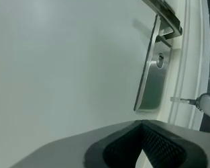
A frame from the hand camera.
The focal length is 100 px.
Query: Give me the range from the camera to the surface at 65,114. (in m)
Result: Roughly 0.17 m.
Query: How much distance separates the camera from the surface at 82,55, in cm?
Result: Roughly 17 cm.
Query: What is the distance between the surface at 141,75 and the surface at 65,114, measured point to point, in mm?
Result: Roughly 162 mm.
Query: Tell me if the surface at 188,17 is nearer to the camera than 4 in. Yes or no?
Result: No.
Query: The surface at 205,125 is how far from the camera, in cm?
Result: Roughly 29 cm.
